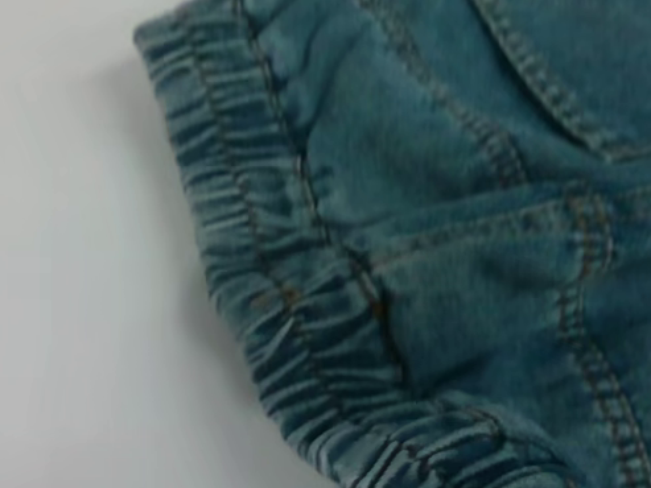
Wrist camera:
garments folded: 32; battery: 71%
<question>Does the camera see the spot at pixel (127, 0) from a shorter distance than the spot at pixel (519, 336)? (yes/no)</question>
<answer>no</answer>
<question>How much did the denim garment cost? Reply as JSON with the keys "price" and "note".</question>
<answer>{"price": null, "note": "The photo doesn't show what the garment cost, so I can't tell."}</answer>
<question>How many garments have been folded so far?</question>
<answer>32 garments have been folded so far.</answer>
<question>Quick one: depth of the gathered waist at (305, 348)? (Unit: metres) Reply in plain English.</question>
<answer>Roughly 0.247 m from the viewpoint.</answer>
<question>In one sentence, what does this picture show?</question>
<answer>A blue denim garment with a gathered elastic band and visible stitching lies on a plain pale surface.</answer>
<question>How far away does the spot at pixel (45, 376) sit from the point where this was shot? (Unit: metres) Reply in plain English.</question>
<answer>Close to 0.261 m.</answer>
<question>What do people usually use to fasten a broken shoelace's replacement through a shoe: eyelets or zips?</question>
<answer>Eyelets.</answer>
